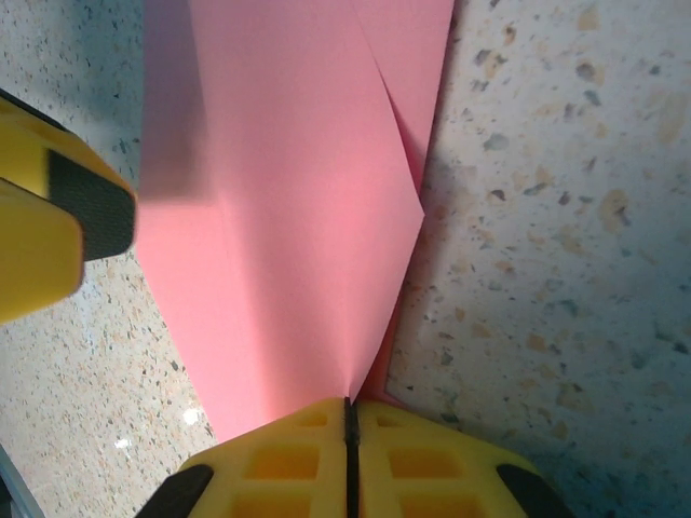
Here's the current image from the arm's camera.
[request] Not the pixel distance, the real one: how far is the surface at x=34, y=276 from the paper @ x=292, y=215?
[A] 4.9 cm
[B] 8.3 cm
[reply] A
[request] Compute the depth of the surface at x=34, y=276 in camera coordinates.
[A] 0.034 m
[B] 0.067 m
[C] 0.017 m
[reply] B
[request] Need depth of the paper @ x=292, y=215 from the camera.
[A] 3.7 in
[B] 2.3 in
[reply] A
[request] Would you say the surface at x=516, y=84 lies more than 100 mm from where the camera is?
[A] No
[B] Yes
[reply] A
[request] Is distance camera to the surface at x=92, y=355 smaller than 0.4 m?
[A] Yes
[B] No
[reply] A
